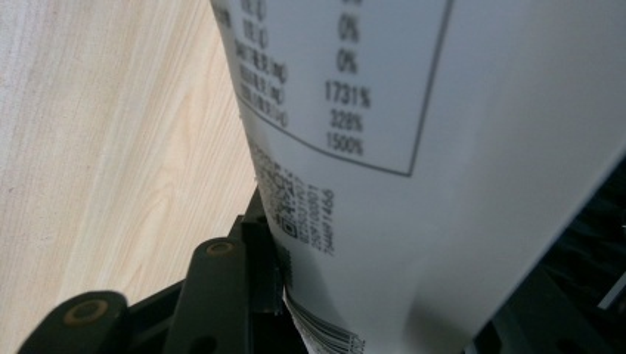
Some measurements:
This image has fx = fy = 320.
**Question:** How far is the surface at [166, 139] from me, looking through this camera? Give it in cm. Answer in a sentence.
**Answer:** Measured from the camera, the surface at [166, 139] is 22.7 cm away.

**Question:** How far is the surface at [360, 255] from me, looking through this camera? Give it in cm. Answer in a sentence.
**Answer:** Measured from the camera, the surface at [360, 255] is 6.4 cm away.

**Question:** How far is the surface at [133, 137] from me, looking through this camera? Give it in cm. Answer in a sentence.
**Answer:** Measured from the camera, the surface at [133, 137] is 20.2 cm away.

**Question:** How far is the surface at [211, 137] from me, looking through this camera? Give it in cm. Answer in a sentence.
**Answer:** Measured from the camera, the surface at [211, 137] is 27.6 cm away.

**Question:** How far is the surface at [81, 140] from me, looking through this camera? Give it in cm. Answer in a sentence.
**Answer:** Measured from the camera, the surface at [81, 140] is 17.2 cm away.

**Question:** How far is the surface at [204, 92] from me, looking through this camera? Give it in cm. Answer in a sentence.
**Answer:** Measured from the camera, the surface at [204, 92] is 23.9 cm away.

